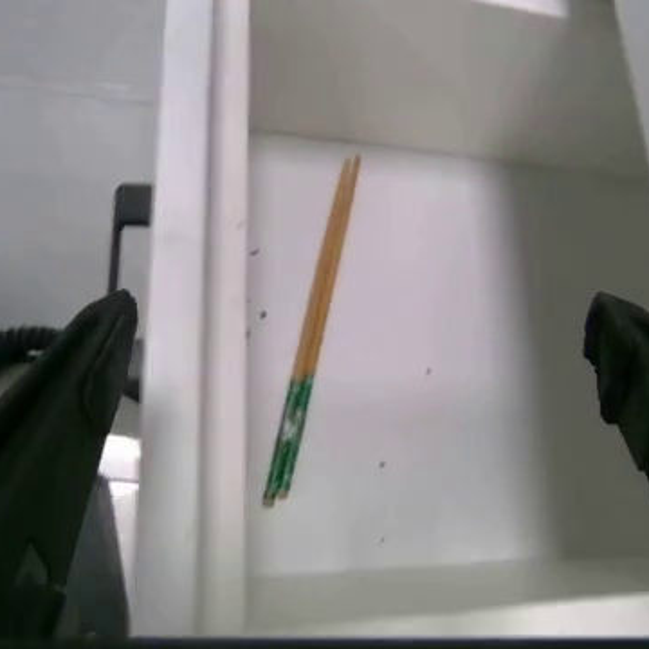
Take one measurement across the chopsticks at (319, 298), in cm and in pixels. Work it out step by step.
Real span ≈ 23.2 cm
Edge pixels: (273, 505), (352, 157)
Apparent span = √((352 - 273)² + (505 - 157)²) = 357 px
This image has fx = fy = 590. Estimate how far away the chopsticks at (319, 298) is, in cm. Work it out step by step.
Depth = focal length · real span / apparent span = 590 · 23.2 / 357 = 38.3 cm
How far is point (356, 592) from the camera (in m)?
0.274
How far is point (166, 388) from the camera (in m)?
0.178
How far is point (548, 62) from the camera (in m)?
0.331
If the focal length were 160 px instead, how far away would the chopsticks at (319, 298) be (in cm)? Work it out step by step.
Depth = focal length · real span / apparent span = 160 · 23.2 / 357 = 10.4 cm
